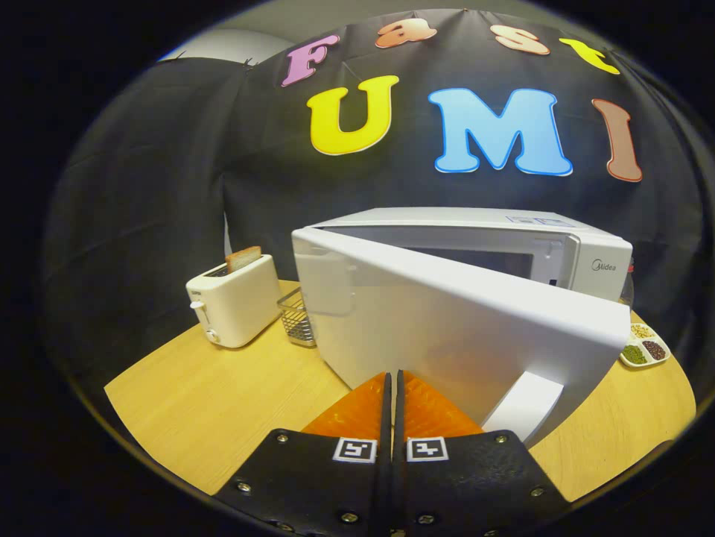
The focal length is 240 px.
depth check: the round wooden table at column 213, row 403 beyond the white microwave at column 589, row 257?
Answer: Yes
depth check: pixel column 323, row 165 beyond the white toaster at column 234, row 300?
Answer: Yes
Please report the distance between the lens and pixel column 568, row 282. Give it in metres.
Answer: 0.163 m
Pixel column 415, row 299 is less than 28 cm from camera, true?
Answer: Yes
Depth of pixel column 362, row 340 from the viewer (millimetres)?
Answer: 205 mm
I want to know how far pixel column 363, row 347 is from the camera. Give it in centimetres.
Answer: 20.7 cm
